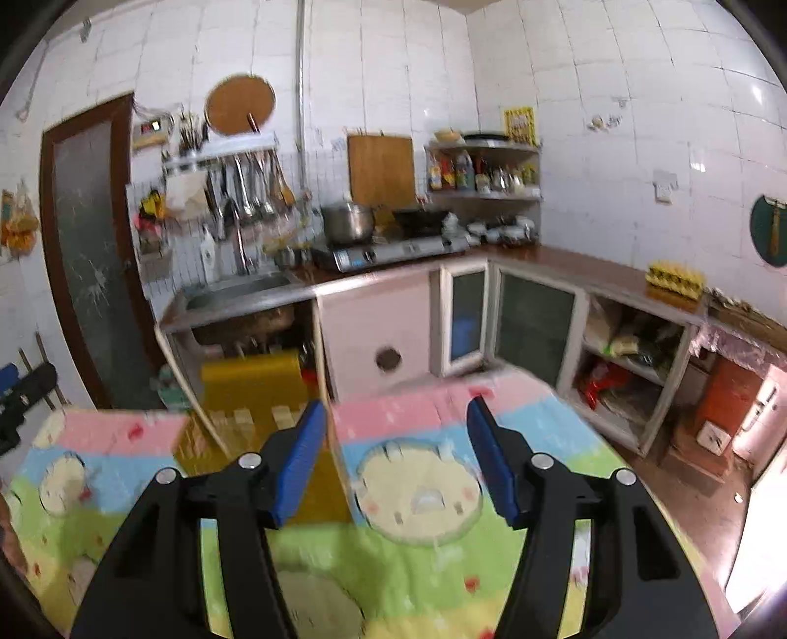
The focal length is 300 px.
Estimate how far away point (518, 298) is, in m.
1.41
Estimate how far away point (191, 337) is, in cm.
111.7
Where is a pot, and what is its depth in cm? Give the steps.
Position in the image: (348, 222)
Edges: (324, 226), (374, 219)
Size in the image = √((374 - 324)² + (226 - 219)²) = 50 px
Physical size ≈ 22.3 cm
Depth = focal length · physical size / size in the image = 300 · 22.3 / 50 = 133.8 cm
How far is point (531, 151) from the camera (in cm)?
152.9
